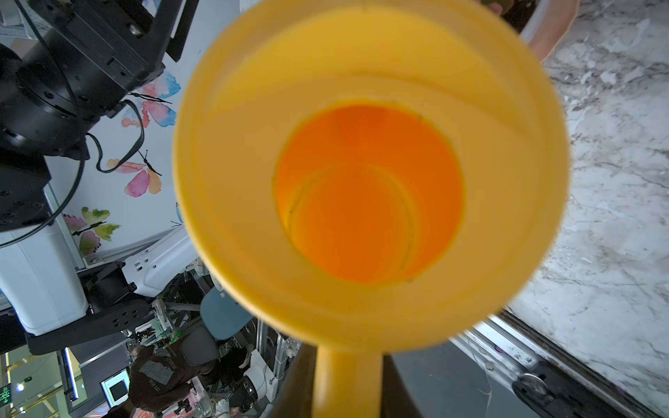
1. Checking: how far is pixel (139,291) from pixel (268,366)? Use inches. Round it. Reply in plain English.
I'd say 27 inches.
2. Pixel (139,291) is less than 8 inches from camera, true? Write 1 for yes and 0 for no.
0
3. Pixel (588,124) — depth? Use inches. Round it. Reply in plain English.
It's about 9 inches away.
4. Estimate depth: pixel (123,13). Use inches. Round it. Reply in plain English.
Maybe 6 inches.
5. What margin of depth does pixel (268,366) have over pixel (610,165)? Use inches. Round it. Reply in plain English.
26 inches farther.
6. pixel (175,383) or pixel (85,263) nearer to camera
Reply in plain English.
The closer one is pixel (85,263).
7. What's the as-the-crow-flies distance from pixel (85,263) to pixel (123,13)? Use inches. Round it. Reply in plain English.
Approximately 24 inches.
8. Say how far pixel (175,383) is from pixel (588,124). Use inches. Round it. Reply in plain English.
The distance is about 110 inches.
